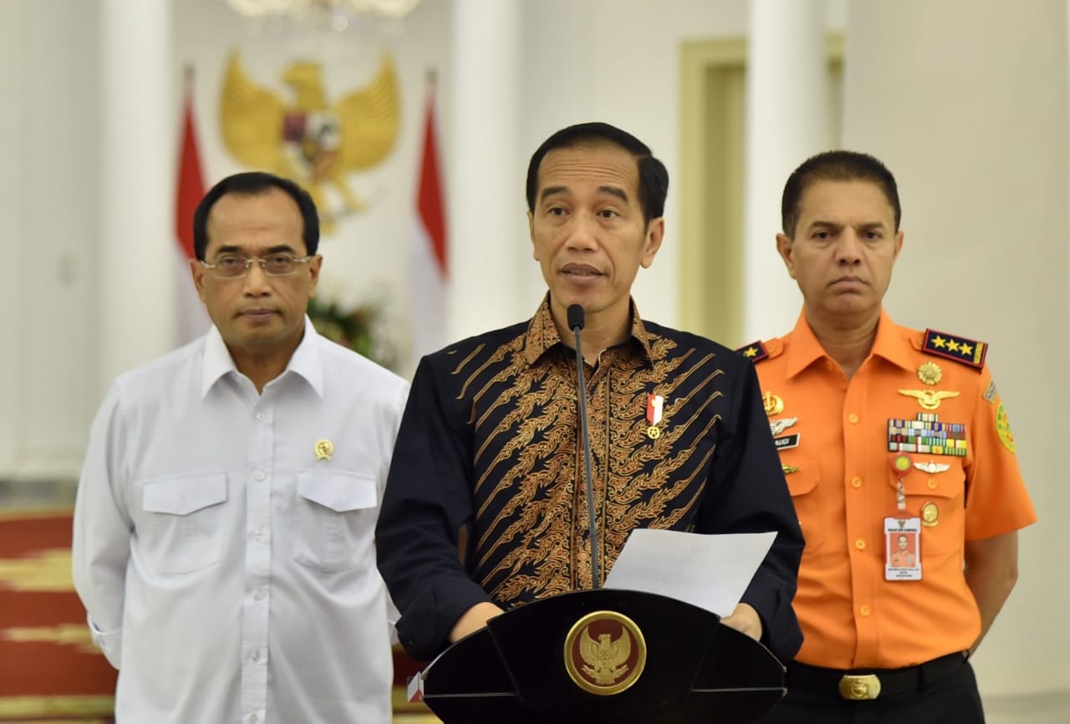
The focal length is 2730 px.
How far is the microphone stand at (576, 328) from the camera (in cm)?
379.5
